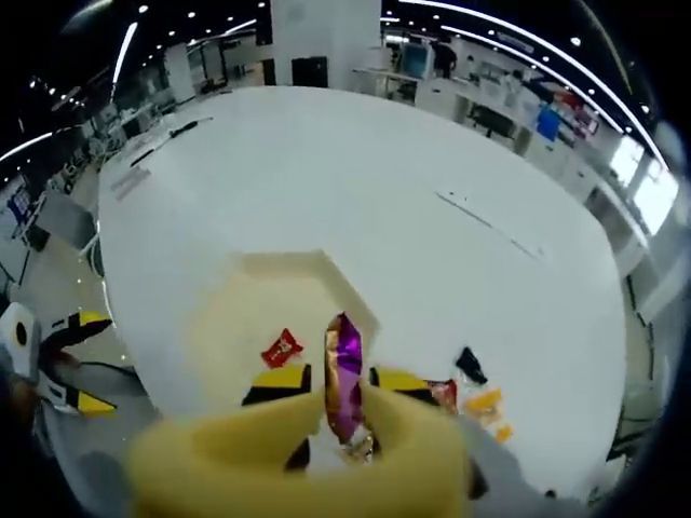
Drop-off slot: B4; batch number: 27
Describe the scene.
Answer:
A gripper with black and yellow fingertips holds a shiny wrapped item over a large white table. Other small wrapped items and a pale, shallow tray are on the table. Behind it is a big indoor workspace with bright strip lights on a dark ceiling.
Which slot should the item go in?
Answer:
Slot B4
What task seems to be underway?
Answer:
Picking up and sorting wrapped snacks
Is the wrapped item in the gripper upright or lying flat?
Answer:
It is being held upright between the gripper's fingers.
Figure out whether the upright purple packet seen at 346,372 or the point at 469,149 is nearer the camera.
Answer:
the upright purple packet seen at 346,372
How far away does the red packet seen at 283,348 sit from the point where this was shot?
Answer:
0.220 metres
Where along the depth axis is the point at 448,185, counting from the camera?
Answer:
0.427 metres
Depth order question: does the point at 484,100 come after the point at 334,237 going away from the camera? (yes/no)
Answer:
yes
